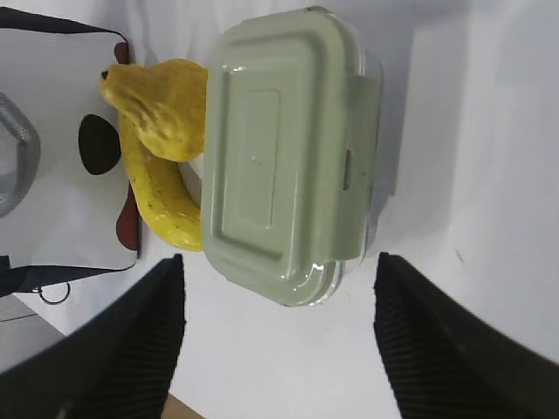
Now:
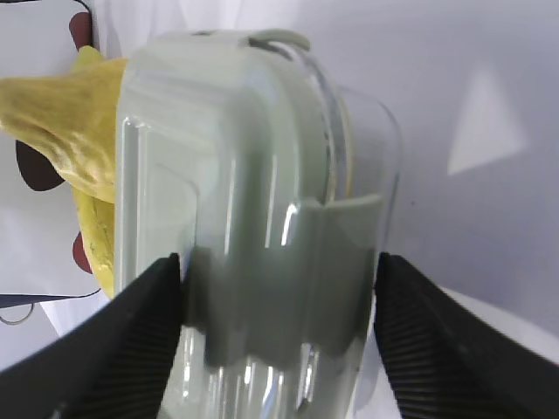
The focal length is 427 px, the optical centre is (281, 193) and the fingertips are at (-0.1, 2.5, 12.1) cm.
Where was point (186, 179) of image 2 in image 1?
[270, 89]
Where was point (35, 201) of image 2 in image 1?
[91, 183]
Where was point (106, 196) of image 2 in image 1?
[173, 153]
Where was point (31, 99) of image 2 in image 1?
[133, 77]
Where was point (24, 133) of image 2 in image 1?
[124, 101]
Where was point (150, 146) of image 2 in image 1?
[240, 82]
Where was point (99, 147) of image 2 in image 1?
[174, 112]
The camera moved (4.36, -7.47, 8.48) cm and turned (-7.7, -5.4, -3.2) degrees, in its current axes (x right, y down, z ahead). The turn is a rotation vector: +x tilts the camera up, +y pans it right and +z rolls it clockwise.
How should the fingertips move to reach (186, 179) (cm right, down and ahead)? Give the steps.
Match in image 1: (270, 89)
Lens distortion: small
With the camera's turn undone = (270, 89) rotated by (7.7, 5.4, 3.2) degrees = (318, 26)
Shift in y = 26 - 179 = -153 px
Pixels from centre = 26 - 193 = -167 px
Depth = (focal length × move down - pixels from centre × move ahead) / shift = (427 × (-7.47) - (-167) × 8.48) / (-153) = (-3189.69 - (-1416.16)) / (-153) = -1773.53 / (-153) = 11.6 cm
Right of the camera = (x - centre x) × depth / focal length = (186 - 281) × 11.6 / 427 = -2.6 cm
Down from the camera = (y - centre y) × depth / focal length = (179 - 193) × 11.6 / 427 = -0.4 cm
Offset = (right, down, depth) - fingertips = (-2.6, -0.4, 11.6) - (-0.1, 2.5, 12.1) = (-2.5, -2.9, -0.5) cm
Would closing now pinch that exact spot? no
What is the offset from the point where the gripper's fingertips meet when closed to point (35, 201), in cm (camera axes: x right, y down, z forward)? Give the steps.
Match in image 1: (91, 183)
Lens distortion: small
With the camera's turn undone = (91, 183) rotated by (7.7, 5.4, 3.2) degrees = (138, 117)
Shift in x = 138 - 35 = 103 px
Pixels from centre = 138 - 281 = -143 px
Depth = (focal length × move right - pixels from centre × move ahead) / shift = (427 × 4.36 - (-143) × 8.48) / 103 = (1861.72 - (-1212.64)) / 103 = 3074.36 / 103 = 29.8 cm
Right of the camera ≈ -17.0 cm
Down from the camera ≈ 0.5 cm
Offset = (right, down, depth) - fingertips = (-17.0, 0.5, 29.8) - (-0.1, 2.5, 12.1) = (-16.9, -2.0, 17.7) cm
Would closing now pinch that exact spot? no
